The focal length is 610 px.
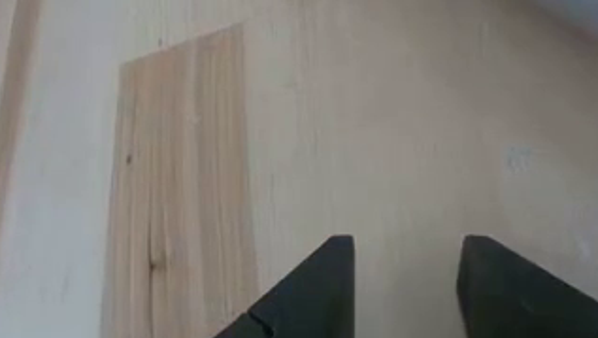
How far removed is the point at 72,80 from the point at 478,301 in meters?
0.131

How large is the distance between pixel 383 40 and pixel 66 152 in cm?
8.9

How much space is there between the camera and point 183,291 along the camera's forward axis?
0.135m

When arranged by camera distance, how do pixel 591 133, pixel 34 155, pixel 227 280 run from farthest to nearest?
pixel 34 155
pixel 227 280
pixel 591 133

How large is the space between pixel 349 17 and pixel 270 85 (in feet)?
0.081

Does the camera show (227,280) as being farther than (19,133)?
No

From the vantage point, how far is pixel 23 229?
0.163m

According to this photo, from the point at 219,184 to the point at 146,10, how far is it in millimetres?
64

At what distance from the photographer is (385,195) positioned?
12.3 cm

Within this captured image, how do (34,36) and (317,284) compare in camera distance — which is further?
(34,36)

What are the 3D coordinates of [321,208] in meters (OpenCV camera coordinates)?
(0.005, 0.008, 0.128)

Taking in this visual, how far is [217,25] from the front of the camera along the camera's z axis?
0.529 ft

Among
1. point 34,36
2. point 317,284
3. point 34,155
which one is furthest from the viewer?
point 34,36

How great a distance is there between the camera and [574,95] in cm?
11.3

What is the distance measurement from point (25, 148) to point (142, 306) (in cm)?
6.5

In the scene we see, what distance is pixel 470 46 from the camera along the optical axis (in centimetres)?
12.7

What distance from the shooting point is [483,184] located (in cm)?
11.5

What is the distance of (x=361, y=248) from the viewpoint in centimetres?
12.1

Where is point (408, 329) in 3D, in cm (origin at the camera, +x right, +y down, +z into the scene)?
(2.0, 2.9, 11.1)

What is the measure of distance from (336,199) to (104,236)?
0.195 feet

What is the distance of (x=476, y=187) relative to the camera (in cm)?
11.5

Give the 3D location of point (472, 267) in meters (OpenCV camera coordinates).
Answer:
(0.028, 0.016, 0.098)

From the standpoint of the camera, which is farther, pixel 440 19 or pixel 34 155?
pixel 34 155
